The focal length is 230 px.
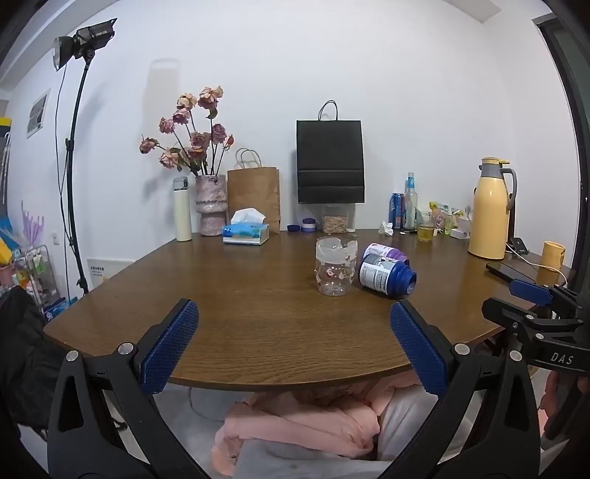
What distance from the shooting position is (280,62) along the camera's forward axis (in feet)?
2.626

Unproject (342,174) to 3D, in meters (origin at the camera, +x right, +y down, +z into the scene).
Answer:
(0.178, -0.217, 0.799)

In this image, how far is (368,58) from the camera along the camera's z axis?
80.7cm

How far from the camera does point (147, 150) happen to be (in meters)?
0.699

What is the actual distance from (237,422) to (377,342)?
9.77 inches

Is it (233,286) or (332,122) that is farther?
(332,122)

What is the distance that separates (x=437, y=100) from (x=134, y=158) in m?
1.556

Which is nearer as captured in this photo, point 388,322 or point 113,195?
point 388,322

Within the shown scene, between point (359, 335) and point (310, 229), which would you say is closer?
point (359, 335)

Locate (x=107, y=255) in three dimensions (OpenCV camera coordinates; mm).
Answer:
(-1019, 118, 934)

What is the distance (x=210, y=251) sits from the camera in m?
0.643

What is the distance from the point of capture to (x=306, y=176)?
0.810 meters

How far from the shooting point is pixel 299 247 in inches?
26.75

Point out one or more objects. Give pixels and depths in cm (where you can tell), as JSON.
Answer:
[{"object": "purple cup", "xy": [384, 252]}, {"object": "blue cup", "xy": [387, 275], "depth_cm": 34.2}, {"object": "clear printed cup", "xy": [336, 267]}, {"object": "round wooden table", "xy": [258, 332], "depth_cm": 27.6}, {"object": "light stand", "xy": [69, 165]}]

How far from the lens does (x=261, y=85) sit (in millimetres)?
823

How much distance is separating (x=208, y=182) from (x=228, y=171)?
0.384 ft

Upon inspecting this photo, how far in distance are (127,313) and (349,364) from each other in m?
0.337

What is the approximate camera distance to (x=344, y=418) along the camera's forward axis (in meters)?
0.277
